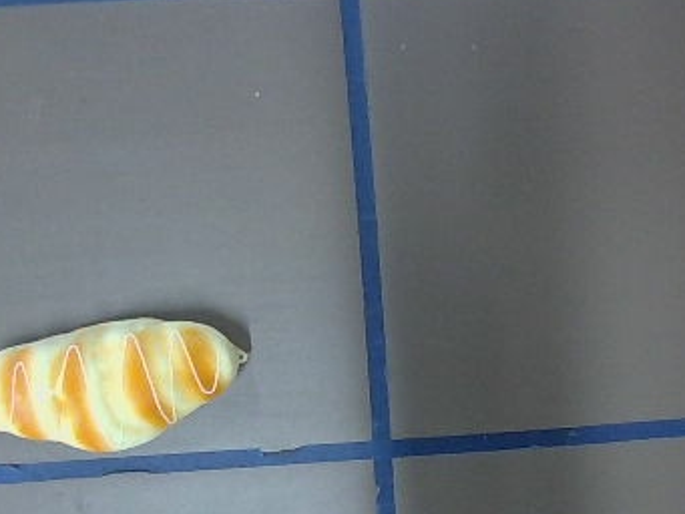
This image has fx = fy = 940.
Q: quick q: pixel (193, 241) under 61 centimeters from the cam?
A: Yep
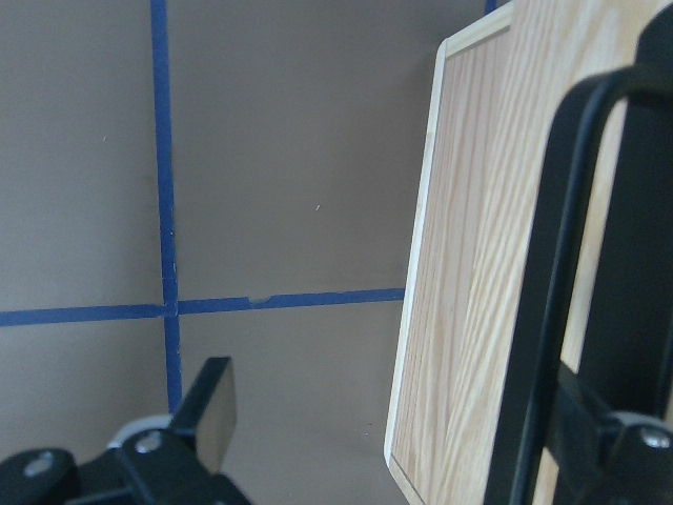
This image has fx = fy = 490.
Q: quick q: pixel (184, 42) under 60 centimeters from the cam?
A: Yep
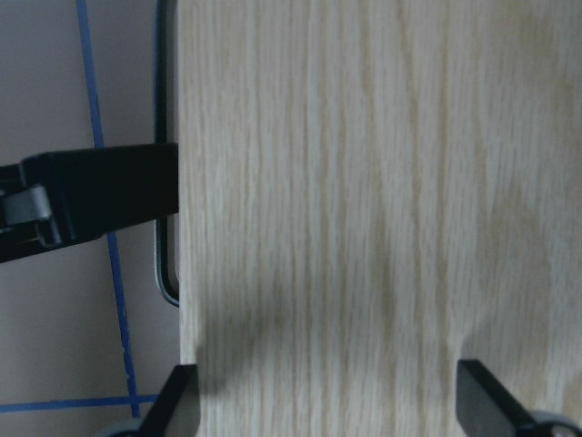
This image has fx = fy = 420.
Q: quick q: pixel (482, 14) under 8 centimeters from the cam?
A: Nope
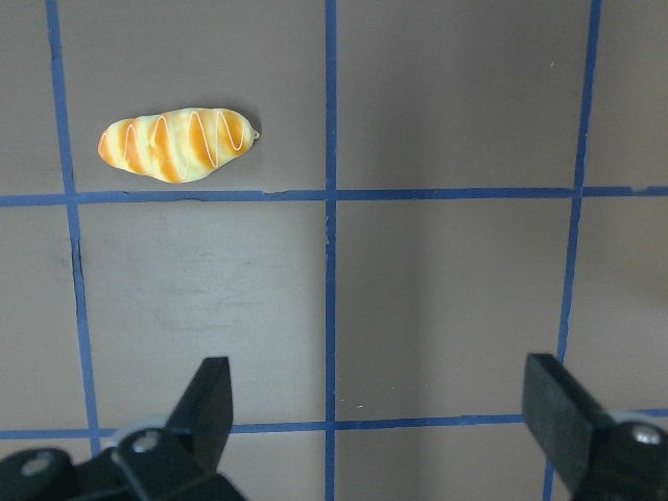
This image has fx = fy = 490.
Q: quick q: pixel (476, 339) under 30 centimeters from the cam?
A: Nope
